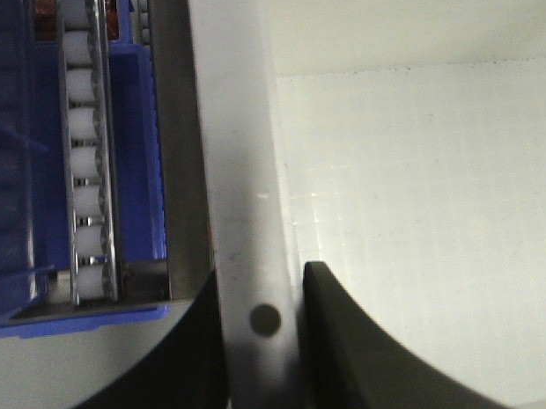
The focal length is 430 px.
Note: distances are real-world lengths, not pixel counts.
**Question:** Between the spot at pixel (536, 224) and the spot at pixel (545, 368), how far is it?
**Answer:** Around 10.4 centimetres.

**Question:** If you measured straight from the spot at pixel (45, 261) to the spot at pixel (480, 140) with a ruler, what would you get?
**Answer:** It comes to 36.8 centimetres.

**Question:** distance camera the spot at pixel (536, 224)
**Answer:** Approximately 33.1 centimetres.

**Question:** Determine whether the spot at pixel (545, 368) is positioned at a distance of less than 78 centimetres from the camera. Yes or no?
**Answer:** yes

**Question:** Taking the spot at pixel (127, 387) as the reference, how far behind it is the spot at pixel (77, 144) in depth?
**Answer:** Close to 31.5 centimetres.

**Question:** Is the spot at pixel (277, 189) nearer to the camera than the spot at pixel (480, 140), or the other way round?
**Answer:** The nearer one is the spot at pixel (277, 189).

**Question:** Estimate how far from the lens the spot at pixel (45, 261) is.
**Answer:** 37.7 centimetres, roughly.

